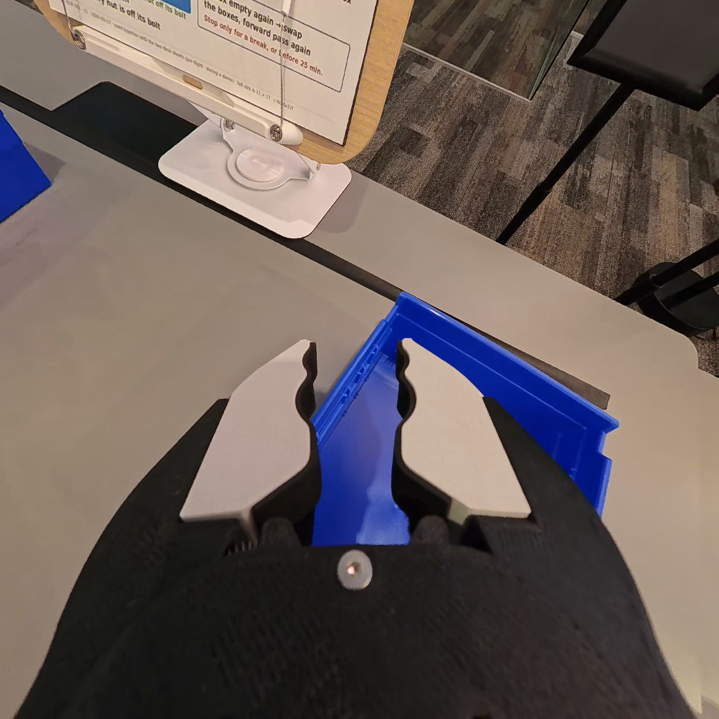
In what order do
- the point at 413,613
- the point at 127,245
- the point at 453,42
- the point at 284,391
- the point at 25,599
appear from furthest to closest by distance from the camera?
the point at 453,42 > the point at 127,245 > the point at 25,599 > the point at 284,391 > the point at 413,613

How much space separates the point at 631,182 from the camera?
1.829 metres

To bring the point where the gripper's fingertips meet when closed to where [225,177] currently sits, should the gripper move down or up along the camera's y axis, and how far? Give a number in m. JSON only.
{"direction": "up", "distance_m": 0.240}

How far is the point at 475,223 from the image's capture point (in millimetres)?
1485

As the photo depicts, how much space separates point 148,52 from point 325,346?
0.302 metres

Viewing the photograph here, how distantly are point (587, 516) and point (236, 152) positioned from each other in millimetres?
530

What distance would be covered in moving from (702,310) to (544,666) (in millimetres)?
2072

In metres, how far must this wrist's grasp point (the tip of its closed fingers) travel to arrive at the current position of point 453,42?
3.120

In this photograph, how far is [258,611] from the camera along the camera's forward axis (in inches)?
1.79

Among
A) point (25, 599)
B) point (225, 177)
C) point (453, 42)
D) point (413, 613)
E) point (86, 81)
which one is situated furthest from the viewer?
point (453, 42)

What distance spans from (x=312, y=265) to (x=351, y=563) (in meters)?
0.371

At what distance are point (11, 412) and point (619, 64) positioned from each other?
0.922m

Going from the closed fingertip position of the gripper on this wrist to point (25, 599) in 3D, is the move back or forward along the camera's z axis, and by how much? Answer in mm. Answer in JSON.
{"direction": "forward", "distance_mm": 85}

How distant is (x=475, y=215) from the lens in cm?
151.0

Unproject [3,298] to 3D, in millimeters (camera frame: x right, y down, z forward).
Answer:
(-364, -62, 309)

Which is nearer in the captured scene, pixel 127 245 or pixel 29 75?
pixel 127 245

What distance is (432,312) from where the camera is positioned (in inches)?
10.52

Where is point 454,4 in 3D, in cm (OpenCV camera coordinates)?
(75.4, -283.1, 240.4)

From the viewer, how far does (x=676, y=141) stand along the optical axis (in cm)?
210.3

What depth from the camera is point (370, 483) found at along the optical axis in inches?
11.68

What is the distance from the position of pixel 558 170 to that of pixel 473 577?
0.868 m

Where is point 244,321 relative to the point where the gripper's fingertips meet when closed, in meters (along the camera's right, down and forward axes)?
(-0.129, -0.036, 0.197)

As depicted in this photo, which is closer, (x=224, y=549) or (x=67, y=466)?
(x=224, y=549)

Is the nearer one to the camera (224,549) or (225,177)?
(224,549)

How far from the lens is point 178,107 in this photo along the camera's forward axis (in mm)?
449

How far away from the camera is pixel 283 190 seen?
0.416 meters

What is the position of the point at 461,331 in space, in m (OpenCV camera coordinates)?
(0.091, -0.025, 0.267)
